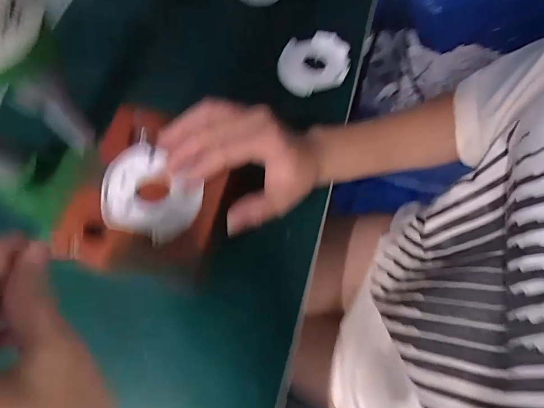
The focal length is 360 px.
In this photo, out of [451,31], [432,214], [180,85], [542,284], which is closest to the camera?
[542,284]

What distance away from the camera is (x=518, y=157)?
0.269 m

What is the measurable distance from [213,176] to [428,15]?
817 mm

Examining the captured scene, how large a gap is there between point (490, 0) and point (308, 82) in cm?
73.7

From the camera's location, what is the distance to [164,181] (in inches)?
10.16

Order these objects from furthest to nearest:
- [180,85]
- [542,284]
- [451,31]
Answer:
[451,31], [180,85], [542,284]

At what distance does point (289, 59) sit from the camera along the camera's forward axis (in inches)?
14.57

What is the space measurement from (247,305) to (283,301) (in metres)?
0.035

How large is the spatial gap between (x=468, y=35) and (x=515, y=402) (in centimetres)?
86.9

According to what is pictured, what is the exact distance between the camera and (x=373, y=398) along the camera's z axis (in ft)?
1.284

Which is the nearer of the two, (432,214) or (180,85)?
(432,214)

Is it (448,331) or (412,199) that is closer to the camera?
(448,331)

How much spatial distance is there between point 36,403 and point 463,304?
33.5 centimetres

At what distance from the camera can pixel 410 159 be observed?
1.167 ft

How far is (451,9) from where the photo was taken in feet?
2.713

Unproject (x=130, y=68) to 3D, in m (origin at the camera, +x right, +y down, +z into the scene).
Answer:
(-0.184, -0.176, 0.463)

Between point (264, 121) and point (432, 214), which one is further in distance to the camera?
point (432, 214)

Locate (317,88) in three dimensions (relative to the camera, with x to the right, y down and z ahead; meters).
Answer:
(0.046, -0.116, 0.358)

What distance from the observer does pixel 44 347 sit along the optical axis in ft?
0.427

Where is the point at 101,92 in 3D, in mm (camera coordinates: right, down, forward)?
(-230, -151, 482)

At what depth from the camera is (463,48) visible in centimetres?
87.5

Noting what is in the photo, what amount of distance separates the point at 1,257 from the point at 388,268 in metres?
0.376

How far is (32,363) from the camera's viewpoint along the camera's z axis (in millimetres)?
125
